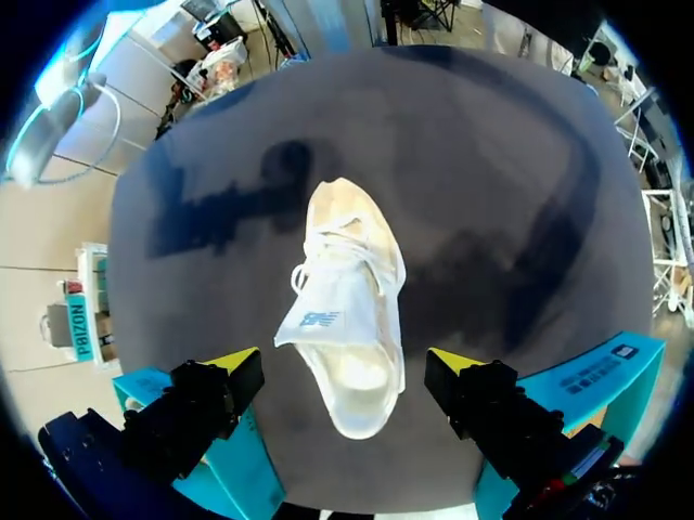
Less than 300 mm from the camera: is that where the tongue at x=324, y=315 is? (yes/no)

yes

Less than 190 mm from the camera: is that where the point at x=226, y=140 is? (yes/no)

no

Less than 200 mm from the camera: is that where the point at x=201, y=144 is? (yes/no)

no

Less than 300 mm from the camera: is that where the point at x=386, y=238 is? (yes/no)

yes

